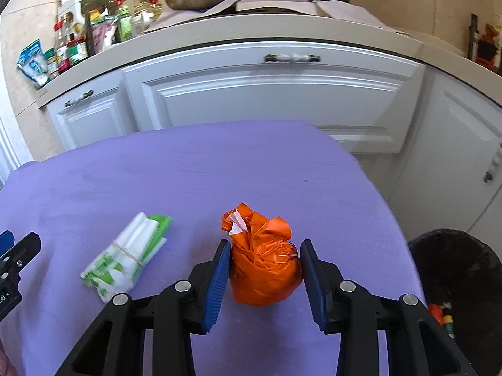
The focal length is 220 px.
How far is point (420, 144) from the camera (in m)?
0.54
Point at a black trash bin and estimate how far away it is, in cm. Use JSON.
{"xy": [440, 253], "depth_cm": 25.0}
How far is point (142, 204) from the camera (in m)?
0.19
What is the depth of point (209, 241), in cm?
15.9
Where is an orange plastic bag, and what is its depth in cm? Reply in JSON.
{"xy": [264, 273], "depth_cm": 9.8}
